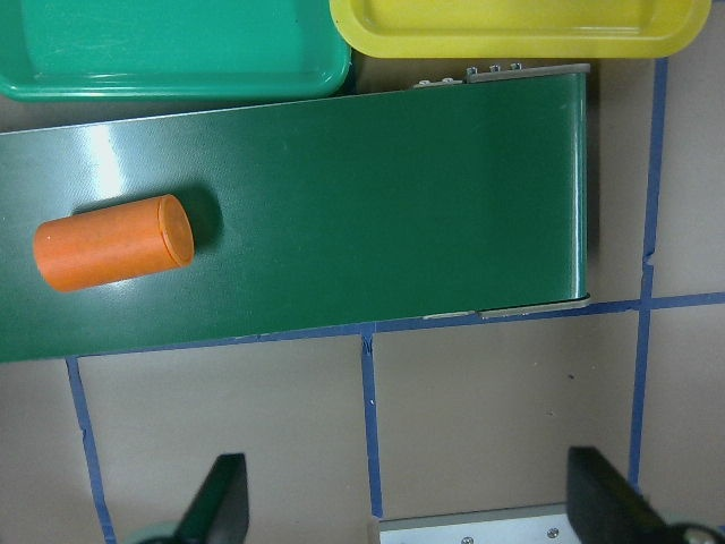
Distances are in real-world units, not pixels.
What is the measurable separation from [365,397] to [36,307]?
25.6 cm

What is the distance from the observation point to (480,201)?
34.6 centimetres

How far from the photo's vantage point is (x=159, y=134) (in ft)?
1.084

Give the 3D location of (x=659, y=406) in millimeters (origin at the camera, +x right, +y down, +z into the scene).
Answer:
(264, 120, 470)

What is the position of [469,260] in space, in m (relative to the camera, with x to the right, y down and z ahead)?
(0.070, -0.008, 0.354)

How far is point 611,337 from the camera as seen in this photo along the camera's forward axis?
0.450m

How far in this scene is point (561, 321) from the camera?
17.49 inches

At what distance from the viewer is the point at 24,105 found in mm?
385

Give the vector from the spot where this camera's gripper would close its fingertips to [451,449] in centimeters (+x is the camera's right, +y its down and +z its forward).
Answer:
(6.5, 10.1, 31.1)

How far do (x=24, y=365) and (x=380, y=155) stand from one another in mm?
342

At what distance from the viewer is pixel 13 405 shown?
0.441 meters

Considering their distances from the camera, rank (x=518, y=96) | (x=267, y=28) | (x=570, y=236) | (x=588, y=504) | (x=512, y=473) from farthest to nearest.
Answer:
(x=512, y=473)
(x=267, y=28)
(x=570, y=236)
(x=518, y=96)
(x=588, y=504)

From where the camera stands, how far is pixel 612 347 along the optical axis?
1.486 feet

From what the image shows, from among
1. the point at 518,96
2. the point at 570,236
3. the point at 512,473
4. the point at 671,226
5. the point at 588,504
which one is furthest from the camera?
the point at 512,473

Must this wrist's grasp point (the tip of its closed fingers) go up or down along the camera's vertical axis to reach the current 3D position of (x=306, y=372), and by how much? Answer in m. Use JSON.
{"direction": "down", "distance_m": 0.027}

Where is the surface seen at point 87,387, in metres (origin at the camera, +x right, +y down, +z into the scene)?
(-0.232, 0.096, 0.440)

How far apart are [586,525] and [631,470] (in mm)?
418

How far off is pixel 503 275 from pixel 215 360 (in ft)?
0.800

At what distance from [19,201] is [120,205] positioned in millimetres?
72

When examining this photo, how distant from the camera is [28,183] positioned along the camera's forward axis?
33.4cm

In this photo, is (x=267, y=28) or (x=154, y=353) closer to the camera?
(x=267, y=28)

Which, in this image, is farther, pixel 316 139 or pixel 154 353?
pixel 154 353

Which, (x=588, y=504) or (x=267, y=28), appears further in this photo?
(x=267, y=28)

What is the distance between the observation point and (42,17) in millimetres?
369

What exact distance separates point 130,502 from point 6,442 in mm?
117

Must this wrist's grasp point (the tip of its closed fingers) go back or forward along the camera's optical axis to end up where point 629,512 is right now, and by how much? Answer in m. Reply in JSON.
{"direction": "back", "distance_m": 0.049}

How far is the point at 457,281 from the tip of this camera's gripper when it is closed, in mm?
209
